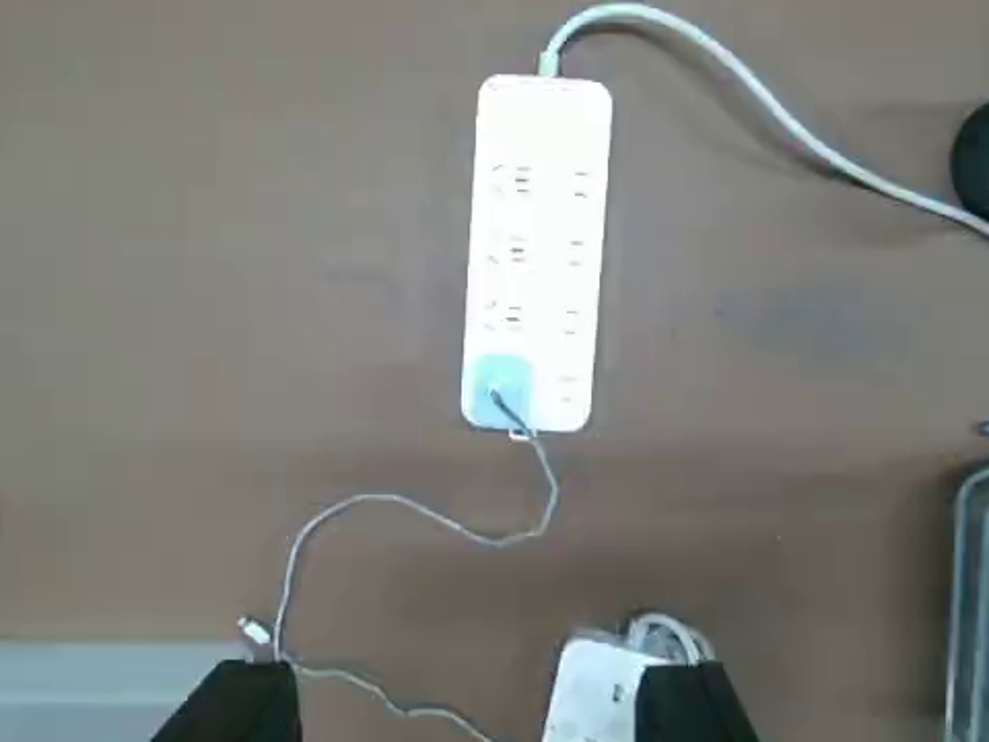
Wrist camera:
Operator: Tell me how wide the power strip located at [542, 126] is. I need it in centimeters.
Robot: 7.9 centimeters or so.
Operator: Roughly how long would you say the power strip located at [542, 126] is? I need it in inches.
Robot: It comes to about 8.2 inches.
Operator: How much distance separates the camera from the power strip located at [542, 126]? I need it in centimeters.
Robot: The camera is 47.9 centimeters from the power strip located at [542, 126].
